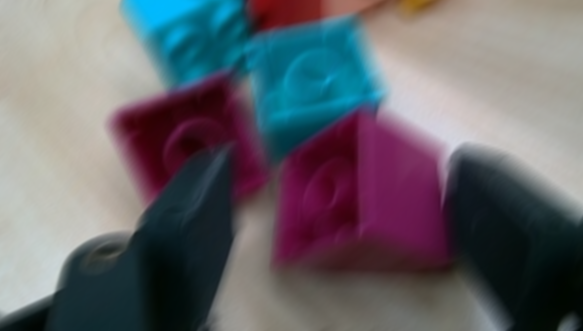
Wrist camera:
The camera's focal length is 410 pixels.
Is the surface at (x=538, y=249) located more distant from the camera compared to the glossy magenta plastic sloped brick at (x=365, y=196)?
No
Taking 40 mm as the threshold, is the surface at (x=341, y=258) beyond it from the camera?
Yes
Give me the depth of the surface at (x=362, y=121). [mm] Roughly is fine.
Close to 92 mm.
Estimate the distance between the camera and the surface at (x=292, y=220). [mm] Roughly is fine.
Approximately 104 mm.
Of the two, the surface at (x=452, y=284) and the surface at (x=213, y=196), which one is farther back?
That's the surface at (x=452, y=284).
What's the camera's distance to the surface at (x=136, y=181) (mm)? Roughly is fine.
It's 128 mm away.
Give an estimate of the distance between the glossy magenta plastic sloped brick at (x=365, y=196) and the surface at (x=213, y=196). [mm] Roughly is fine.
Somewhere around 30 mm.
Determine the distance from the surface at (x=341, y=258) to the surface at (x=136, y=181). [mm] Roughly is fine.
Close to 70 mm.
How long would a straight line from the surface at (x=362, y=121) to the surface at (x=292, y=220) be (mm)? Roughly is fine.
The distance is about 31 mm.
